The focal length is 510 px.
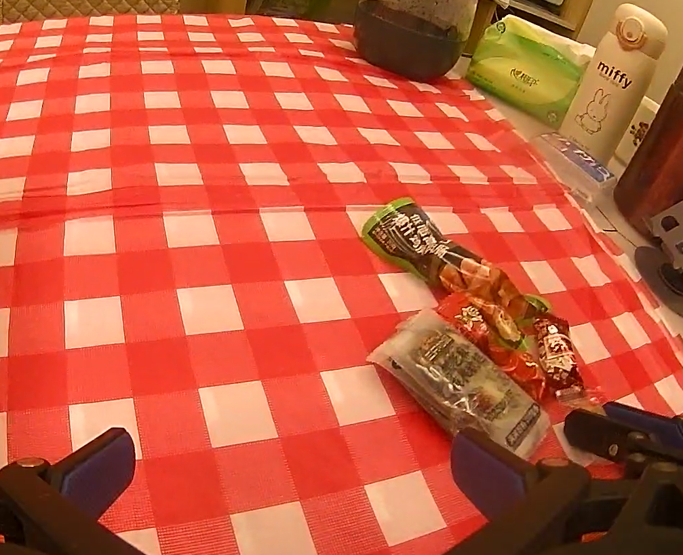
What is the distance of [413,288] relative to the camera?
28.3cm

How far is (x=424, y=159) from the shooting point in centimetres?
39.1

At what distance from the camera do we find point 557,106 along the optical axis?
0.55 m

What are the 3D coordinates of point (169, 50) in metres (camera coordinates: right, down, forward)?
(-0.163, -0.225, 0.439)

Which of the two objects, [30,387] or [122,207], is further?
[122,207]

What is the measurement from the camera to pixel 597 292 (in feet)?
1.10

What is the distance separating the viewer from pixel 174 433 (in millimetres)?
186

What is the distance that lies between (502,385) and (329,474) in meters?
0.09

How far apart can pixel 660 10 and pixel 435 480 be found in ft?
4.12

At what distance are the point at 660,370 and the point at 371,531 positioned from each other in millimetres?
244

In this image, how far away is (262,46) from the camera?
1.617ft

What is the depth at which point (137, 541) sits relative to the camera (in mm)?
151

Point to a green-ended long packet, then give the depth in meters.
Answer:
(433, 252), 0.282 meters

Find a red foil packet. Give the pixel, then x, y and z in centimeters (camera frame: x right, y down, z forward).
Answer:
(488, 340), at (7.3, 3.0, 24.3)

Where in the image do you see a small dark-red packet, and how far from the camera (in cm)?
(559, 357), 25.4 cm

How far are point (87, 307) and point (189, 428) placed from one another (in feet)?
0.26

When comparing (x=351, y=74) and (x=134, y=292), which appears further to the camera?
(x=351, y=74)

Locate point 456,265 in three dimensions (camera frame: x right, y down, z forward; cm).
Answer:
(6.3, -0.7, 27.4)

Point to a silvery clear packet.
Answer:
[464, 384]

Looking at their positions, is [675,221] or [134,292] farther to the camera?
[675,221]

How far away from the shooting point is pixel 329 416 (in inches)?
8.32

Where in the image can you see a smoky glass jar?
[416, 4]
